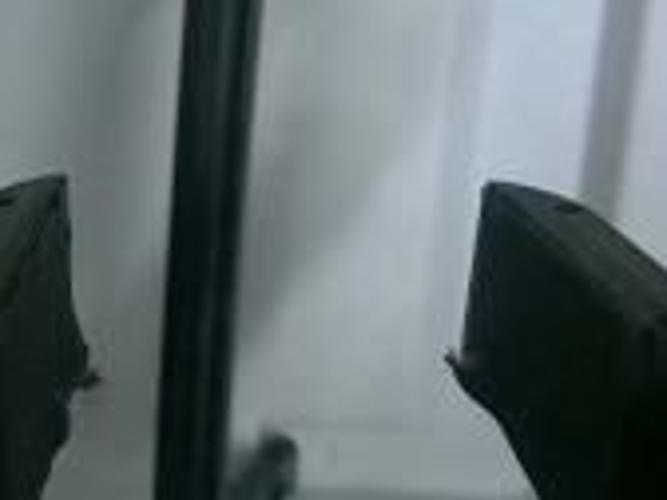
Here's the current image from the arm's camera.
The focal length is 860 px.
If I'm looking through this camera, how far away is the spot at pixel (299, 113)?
0.153 m

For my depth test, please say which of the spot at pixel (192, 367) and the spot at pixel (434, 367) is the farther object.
The spot at pixel (434, 367)

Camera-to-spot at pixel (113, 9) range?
0.143 m

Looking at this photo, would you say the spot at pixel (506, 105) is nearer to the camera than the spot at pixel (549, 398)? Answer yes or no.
No

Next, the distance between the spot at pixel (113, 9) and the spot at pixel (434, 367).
0.087 m

